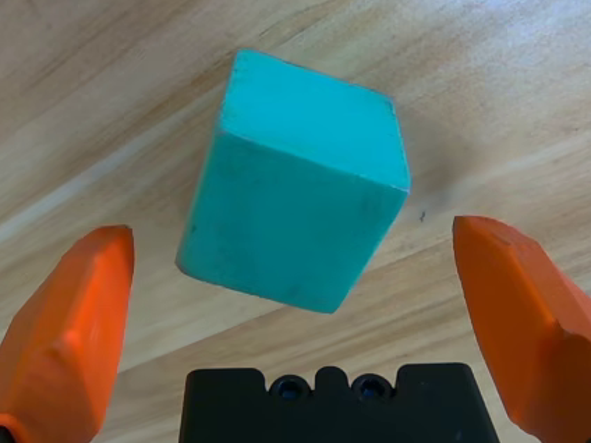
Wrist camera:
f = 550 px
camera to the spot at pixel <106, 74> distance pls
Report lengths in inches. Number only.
5.4
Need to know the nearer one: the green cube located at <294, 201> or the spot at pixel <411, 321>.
green cube located at <294, 201>
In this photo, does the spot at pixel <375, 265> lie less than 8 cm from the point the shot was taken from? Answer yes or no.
no
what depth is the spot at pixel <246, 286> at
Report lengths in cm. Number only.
12.6
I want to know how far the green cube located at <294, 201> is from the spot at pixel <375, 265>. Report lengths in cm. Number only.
7.3
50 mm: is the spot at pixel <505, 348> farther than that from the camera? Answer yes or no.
yes
